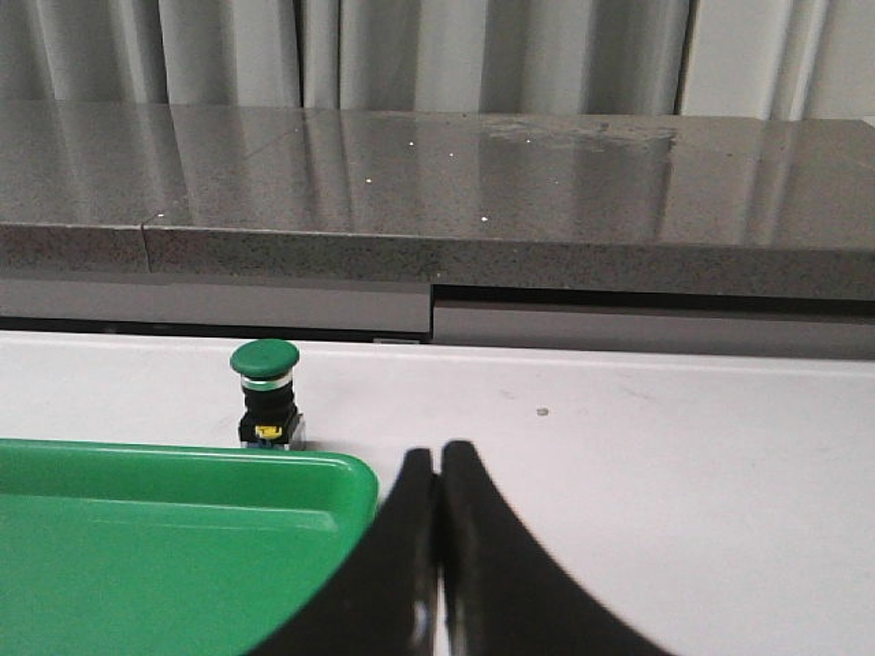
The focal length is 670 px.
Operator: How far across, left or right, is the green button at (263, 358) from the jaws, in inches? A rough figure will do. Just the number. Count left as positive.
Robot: +4
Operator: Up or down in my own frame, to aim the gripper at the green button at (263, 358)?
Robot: down
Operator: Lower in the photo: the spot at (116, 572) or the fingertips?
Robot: the spot at (116, 572)
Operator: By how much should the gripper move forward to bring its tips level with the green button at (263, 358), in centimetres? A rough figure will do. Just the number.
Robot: 25
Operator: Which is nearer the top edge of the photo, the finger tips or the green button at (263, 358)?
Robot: the green button at (263, 358)
